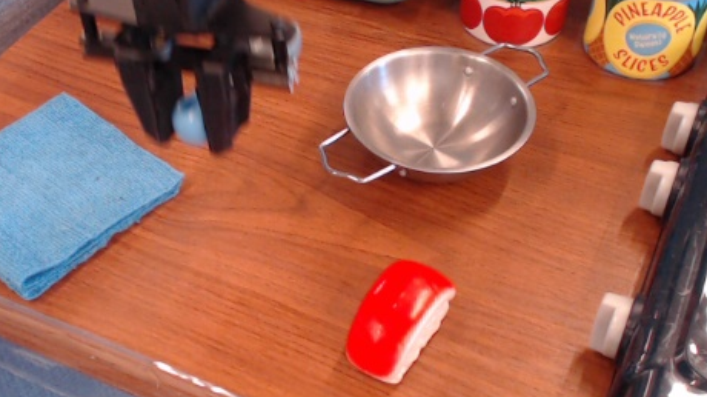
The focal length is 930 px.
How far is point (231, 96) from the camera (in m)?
0.396
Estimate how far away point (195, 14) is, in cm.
37.8
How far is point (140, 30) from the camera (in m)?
0.402
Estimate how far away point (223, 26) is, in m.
0.379
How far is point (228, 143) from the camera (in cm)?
41.8
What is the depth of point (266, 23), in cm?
37.9
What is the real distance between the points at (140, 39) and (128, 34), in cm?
0.6
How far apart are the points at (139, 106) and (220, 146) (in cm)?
4.1
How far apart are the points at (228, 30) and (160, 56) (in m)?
0.043
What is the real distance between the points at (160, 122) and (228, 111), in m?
0.041
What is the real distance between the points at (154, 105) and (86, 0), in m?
0.053
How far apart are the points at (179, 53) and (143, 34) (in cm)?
1.8
